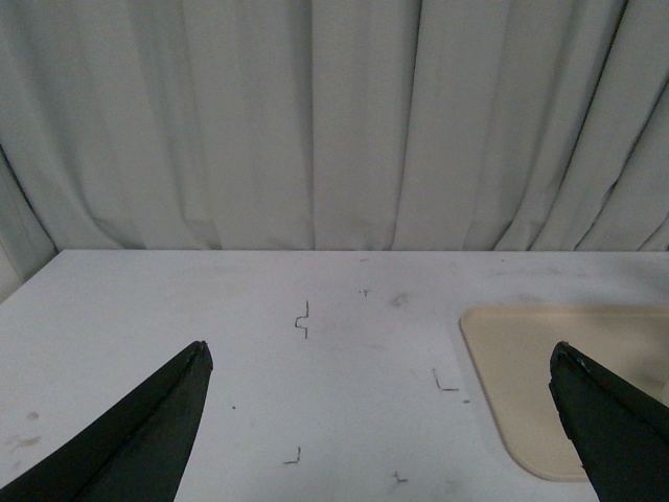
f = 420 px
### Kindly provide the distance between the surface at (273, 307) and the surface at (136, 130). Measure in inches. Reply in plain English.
In the real scene, the surface at (273, 307) and the surface at (136, 130) are separated by 10.9 inches, point to point.

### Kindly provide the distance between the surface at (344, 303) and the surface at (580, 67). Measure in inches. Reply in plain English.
In the real scene, the surface at (344, 303) and the surface at (580, 67) are separated by 15.6 inches, point to point.

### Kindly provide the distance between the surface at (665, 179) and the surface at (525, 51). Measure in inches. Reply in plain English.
In the real scene, the surface at (665, 179) and the surface at (525, 51) are separated by 11.0 inches, point to point.

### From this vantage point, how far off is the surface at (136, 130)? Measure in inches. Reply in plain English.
The surface at (136, 130) is at a depth of 20.0 inches.

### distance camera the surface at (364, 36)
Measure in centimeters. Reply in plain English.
From the lens, the surface at (364, 36) is about 45.2 centimeters away.

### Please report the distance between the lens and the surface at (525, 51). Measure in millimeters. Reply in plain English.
Along the camera's viewing axis, the surface at (525, 51) is 480 millimeters out.

